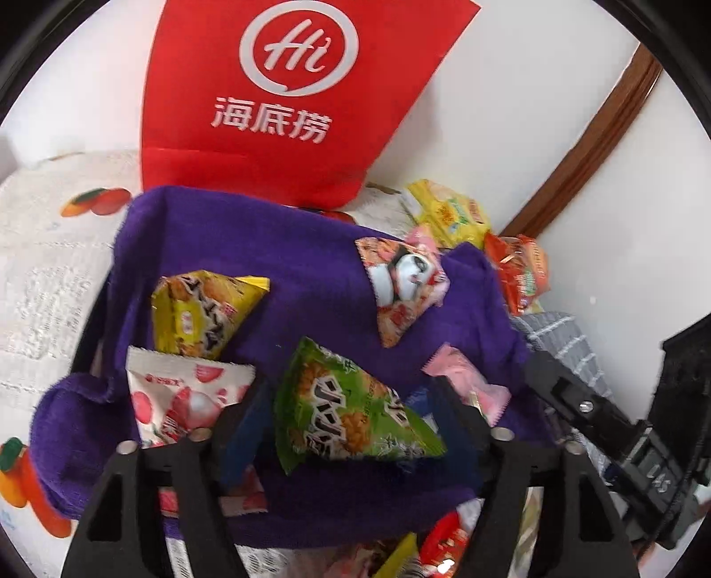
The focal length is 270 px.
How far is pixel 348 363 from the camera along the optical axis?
119mm

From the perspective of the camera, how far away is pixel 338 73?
146 millimetres

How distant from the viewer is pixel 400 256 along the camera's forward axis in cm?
18.8

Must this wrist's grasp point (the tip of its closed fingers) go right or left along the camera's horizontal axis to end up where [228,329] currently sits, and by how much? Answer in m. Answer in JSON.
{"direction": "left", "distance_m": 0.060}

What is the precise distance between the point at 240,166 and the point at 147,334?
6.17 inches

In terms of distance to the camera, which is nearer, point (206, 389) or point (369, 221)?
point (206, 389)

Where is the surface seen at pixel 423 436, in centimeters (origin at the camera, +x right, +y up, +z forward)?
(3.1, -5.5, 10.6)

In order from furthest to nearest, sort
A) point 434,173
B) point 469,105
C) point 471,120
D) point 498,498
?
1. point 434,173
2. point 471,120
3. point 469,105
4. point 498,498

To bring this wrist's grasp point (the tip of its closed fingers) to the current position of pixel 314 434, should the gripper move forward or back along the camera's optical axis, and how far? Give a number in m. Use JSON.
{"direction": "back", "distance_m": 0.022}

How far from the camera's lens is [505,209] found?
51.3cm

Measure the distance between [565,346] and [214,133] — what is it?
0.497 m

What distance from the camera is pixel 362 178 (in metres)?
0.254

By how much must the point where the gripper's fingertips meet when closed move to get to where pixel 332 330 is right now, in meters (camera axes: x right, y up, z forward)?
(-0.012, 0.020, 0.053)

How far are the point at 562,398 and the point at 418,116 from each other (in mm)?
369

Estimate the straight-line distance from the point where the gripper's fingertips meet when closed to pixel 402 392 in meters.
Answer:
0.064

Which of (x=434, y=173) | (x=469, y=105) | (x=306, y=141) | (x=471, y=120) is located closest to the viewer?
(x=306, y=141)

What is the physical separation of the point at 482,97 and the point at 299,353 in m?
0.423

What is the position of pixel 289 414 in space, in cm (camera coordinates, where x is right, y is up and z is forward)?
(-2.8, -4.8, 11.5)

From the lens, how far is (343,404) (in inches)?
4.30

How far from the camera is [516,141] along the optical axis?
1.158 ft

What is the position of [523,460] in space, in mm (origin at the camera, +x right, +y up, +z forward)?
(49, -43, 58)

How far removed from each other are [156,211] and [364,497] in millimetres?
220

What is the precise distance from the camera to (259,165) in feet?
0.665

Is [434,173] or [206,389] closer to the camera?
[206,389]

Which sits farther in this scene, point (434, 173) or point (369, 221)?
point (434, 173)

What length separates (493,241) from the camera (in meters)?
0.342

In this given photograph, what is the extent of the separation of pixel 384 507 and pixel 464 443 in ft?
0.197
